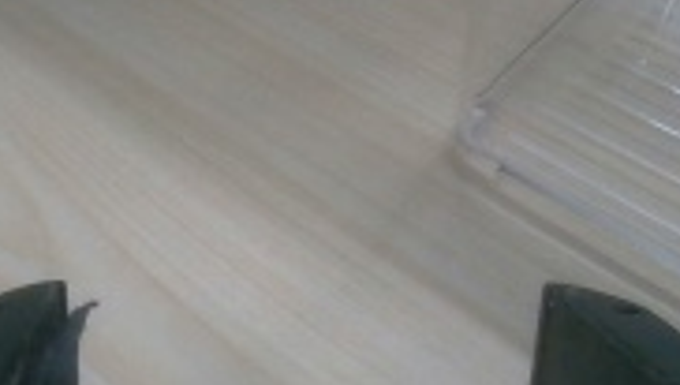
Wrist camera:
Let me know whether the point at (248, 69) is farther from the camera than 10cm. Yes
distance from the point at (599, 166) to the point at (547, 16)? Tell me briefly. They're about 4.4cm apart.
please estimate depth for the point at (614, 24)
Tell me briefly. Roughly 19.8cm from the viewpoint.
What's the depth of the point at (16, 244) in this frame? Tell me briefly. 16.4cm or so.
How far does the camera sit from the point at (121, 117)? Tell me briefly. It's about 18.5cm away.
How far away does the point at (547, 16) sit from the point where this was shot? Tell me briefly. Roughly 20.0cm from the viewpoint.
